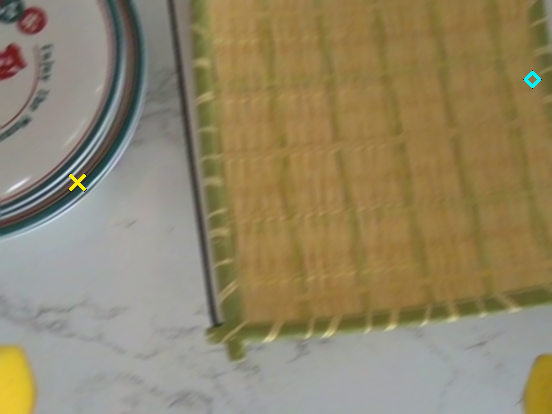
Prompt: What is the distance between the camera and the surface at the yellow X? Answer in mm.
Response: 264

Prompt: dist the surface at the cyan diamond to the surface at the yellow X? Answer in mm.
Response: 267

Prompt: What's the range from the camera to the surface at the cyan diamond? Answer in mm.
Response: 291

